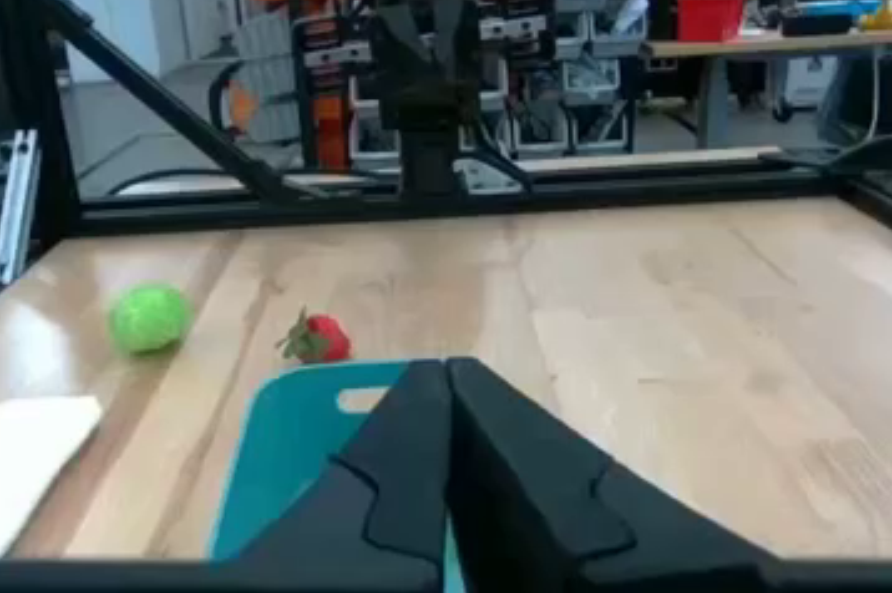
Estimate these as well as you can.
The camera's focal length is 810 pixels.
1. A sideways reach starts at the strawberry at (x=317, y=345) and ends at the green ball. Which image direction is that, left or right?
Left
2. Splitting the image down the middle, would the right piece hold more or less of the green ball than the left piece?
Less
